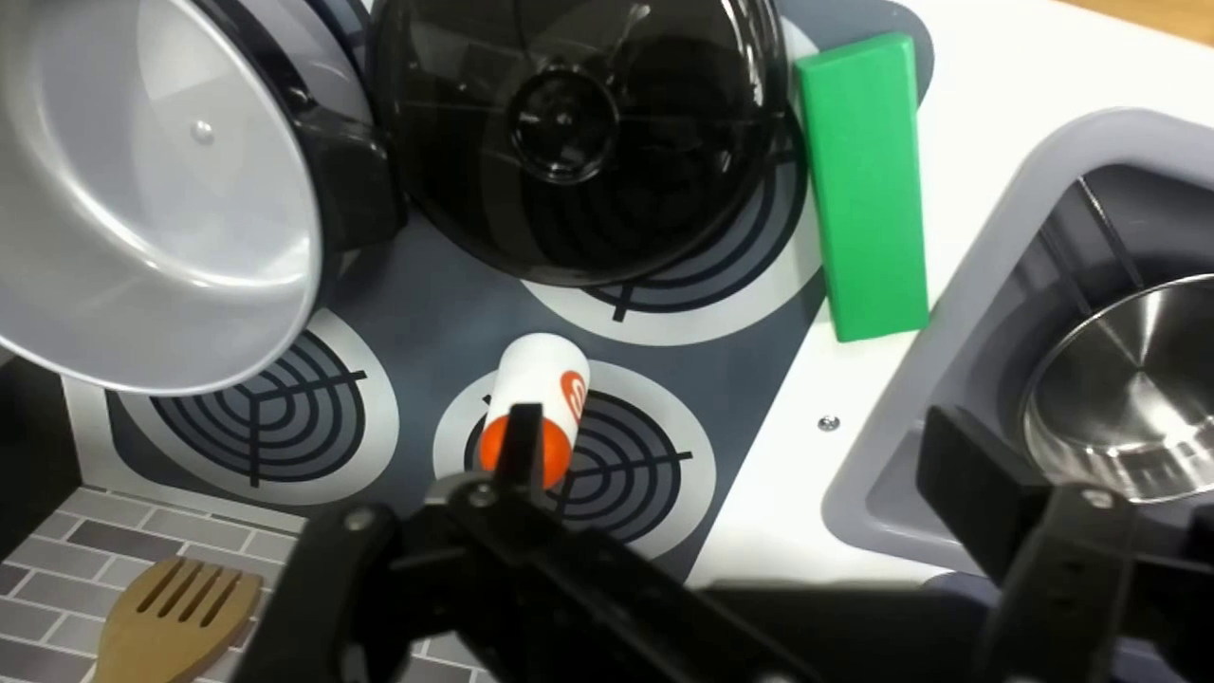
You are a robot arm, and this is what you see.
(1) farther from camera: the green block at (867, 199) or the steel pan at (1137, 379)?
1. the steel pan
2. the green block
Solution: 1
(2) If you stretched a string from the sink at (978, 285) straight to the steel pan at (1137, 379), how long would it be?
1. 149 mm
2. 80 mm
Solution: 1
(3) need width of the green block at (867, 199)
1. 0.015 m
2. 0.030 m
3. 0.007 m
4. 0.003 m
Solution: 2
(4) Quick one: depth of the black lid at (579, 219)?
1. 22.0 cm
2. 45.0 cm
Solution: 1
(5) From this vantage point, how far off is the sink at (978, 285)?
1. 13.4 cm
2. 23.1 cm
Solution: 2
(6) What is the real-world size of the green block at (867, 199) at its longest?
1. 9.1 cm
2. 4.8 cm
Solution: 1
